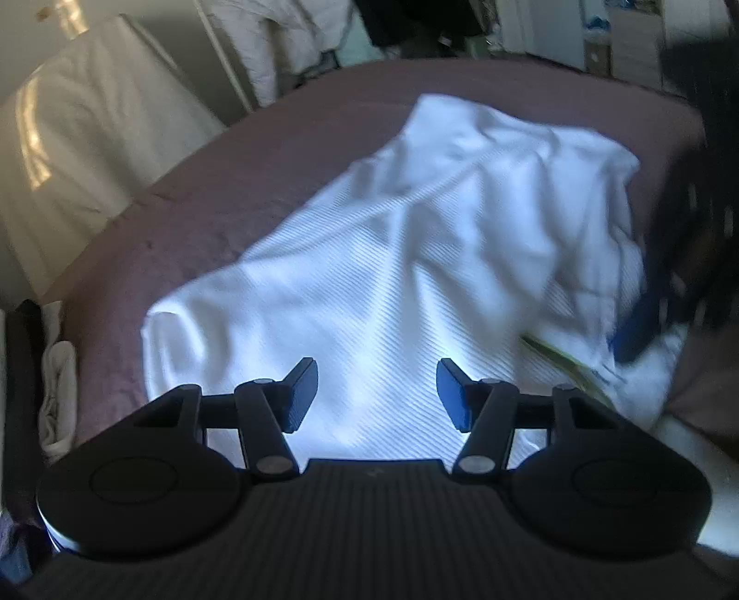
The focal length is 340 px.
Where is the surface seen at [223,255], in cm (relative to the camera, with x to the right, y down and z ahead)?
(-18.4, -4.5, 39.6)

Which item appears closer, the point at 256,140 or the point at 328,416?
the point at 328,416

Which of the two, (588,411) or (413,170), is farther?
(413,170)

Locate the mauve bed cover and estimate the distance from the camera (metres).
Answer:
(230,184), 0.538 metres

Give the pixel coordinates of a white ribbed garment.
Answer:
(415,276)

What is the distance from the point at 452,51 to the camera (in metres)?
1.452

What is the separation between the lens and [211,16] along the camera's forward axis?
31.96 inches

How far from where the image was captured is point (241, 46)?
36.99 inches

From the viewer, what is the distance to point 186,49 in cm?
85.2

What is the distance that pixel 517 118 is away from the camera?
444 mm

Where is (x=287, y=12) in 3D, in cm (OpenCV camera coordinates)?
(-31.7, -102.1, 93.9)

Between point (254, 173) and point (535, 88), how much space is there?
0.529 m

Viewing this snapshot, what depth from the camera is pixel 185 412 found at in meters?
0.077

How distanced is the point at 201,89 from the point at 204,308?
1093 millimetres

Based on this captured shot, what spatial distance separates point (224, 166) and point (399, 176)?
407mm

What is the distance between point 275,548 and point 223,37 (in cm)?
136.5

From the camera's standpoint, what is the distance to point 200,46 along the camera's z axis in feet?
2.878

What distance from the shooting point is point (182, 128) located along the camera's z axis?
881mm

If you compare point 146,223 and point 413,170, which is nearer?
point 413,170
